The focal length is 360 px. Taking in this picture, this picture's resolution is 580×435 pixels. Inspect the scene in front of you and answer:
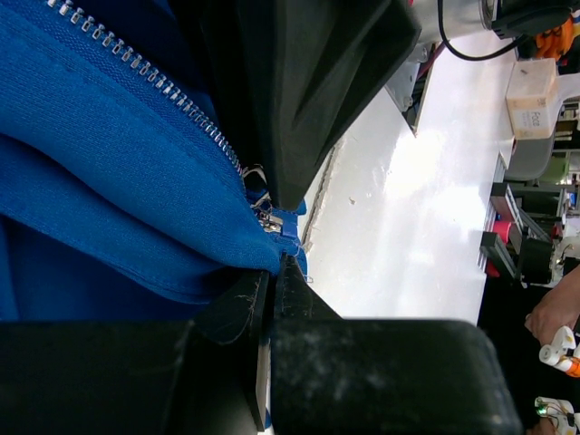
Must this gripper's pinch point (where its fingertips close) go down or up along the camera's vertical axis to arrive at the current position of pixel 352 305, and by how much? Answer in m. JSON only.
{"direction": "down", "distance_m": 0.066}

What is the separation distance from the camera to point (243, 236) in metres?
0.11

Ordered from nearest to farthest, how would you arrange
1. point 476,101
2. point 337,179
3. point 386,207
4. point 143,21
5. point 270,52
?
point 270,52
point 143,21
point 337,179
point 386,207
point 476,101

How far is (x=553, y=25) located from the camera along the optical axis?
288 mm

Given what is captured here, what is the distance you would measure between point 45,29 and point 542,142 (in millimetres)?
1582

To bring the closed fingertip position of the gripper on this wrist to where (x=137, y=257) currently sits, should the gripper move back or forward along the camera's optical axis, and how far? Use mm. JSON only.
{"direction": "back", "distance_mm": 41}

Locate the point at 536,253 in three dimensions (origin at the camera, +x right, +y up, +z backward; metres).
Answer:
(0.594, -0.087, -0.862)

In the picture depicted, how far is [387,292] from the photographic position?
0.40 meters

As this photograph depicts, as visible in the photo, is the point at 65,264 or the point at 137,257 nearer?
the point at 137,257

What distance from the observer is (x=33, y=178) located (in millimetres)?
93

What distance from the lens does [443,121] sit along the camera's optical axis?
47.7cm

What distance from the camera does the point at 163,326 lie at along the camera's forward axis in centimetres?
3.8

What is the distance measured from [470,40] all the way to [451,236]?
0.30m

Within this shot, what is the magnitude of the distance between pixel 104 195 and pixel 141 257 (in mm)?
23

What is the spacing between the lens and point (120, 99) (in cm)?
8.6

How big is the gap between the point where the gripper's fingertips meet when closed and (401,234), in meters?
0.29

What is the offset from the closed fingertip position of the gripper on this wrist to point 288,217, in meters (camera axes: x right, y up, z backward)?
(0.005, 0.019, -0.011)

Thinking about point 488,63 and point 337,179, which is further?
point 488,63

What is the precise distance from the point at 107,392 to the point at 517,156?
5.046ft

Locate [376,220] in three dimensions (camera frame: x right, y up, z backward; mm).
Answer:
(85, -3, -363)

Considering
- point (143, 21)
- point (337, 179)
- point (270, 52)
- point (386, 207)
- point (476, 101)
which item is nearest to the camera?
point (270, 52)

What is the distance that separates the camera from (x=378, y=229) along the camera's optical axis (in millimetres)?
368

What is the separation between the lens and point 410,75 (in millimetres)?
389

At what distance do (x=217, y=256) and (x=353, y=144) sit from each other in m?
0.24

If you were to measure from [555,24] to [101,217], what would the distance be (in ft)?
1.19

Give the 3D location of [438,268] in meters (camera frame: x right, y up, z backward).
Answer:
(0.211, -0.074, -0.517)

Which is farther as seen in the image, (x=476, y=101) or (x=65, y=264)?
(x=476, y=101)
